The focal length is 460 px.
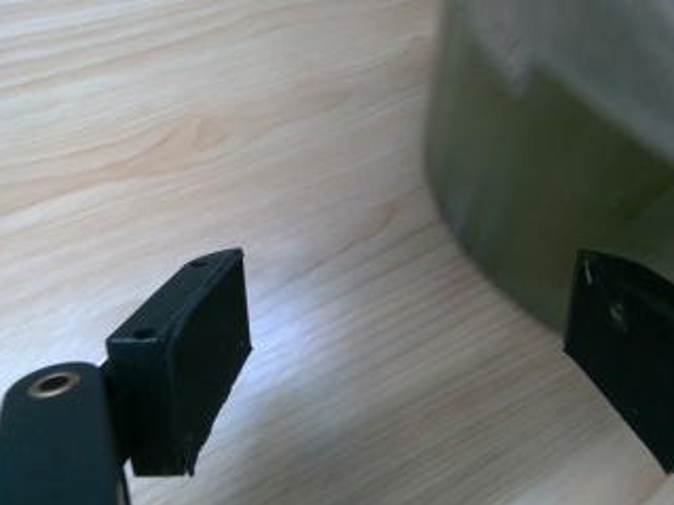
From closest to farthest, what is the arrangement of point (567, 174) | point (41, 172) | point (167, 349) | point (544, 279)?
point (167, 349) < point (567, 174) < point (544, 279) < point (41, 172)

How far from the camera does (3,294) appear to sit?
13.9 centimetres

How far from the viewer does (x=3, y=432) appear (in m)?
0.06

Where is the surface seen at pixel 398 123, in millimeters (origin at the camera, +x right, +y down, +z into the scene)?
(24, -51, 181)

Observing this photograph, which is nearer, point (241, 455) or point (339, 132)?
point (241, 455)

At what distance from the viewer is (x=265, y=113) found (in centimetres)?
17.9

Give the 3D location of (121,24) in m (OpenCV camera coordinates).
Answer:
(-0.092, -0.098, 0.202)

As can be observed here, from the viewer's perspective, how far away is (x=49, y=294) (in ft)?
0.46

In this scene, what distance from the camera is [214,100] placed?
0.18 metres

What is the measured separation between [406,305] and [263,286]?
4.5cm

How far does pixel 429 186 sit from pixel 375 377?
72 millimetres

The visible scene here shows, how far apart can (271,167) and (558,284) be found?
0.337ft

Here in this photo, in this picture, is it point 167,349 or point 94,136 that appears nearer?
point 167,349

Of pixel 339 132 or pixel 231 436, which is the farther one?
pixel 339 132

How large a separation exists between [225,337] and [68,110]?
0.448ft

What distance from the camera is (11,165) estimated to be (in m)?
0.16

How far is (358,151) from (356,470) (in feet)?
0.36

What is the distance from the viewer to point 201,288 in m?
0.08

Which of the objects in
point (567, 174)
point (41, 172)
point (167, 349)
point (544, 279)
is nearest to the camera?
point (167, 349)

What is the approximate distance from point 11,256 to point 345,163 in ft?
0.36

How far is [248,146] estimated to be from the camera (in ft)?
0.56

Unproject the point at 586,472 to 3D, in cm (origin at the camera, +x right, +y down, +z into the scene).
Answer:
(6.8, 6.0, 12.0)

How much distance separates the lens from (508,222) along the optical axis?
128 millimetres
